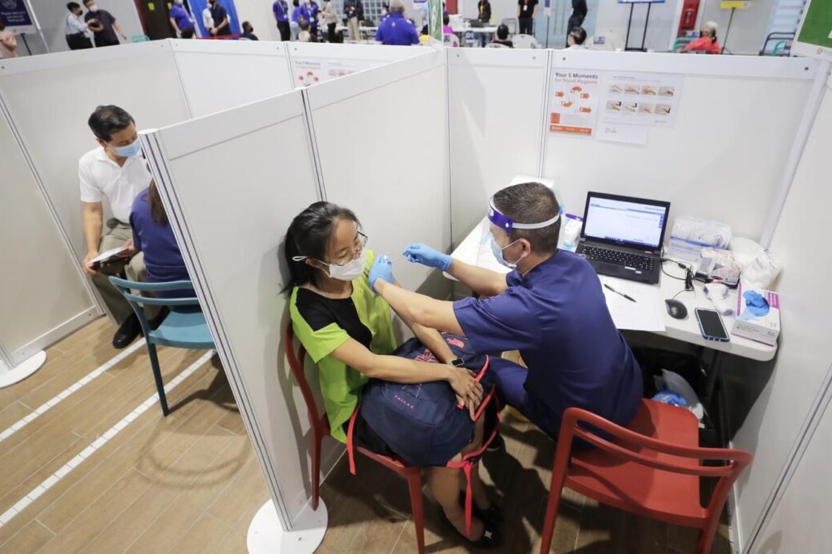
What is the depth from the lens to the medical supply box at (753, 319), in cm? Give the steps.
Opposite edges: (764, 289), (755, 341)
Real span across the line of sight ~ 19.5 cm
Span in pixels = sqrt((764 - 755)**2 + (341 - 289)**2) = 53 px
Focal length ~ 440 px
Depth = focal length * real span / span in pixels = 440 * 19.5 / 53 = 161.9 cm
